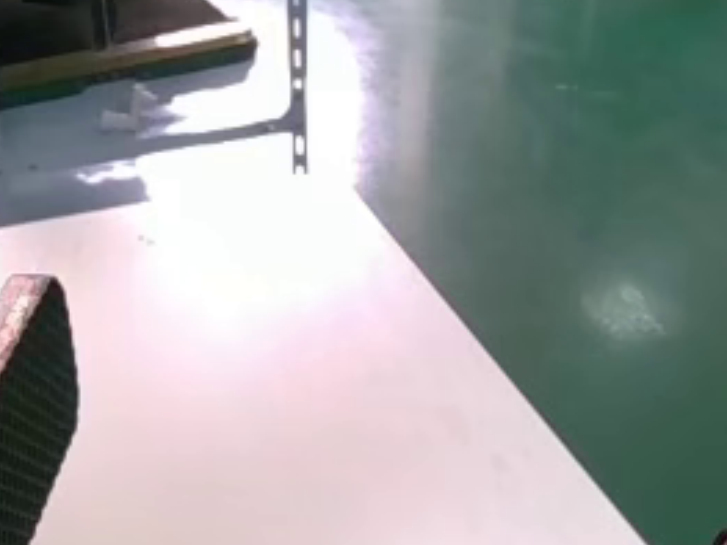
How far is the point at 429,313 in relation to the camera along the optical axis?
101.5 centimetres

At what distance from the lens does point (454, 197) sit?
2515mm

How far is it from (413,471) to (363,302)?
202 millimetres

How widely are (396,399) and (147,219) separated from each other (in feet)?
1.122

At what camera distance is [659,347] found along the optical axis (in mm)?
2110

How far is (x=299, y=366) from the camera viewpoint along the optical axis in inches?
37.48

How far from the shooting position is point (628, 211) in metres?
2.484

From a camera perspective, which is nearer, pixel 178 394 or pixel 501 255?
pixel 178 394

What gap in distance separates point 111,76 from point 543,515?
129.1 centimetres

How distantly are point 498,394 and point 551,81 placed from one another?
2150mm

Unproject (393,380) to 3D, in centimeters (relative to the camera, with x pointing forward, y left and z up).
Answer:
(94.1, -2.4, -8.3)

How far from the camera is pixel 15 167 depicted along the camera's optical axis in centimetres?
180.0

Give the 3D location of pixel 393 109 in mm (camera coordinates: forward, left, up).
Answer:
(2848, -73, 387)

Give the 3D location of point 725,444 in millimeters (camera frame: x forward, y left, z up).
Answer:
(1905, -574, -271)

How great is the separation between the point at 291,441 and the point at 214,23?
1.259 metres

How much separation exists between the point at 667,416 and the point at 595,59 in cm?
137.9

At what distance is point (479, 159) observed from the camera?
2.652 m

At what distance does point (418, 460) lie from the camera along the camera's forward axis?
86.8cm

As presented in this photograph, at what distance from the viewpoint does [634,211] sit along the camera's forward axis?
248.4cm
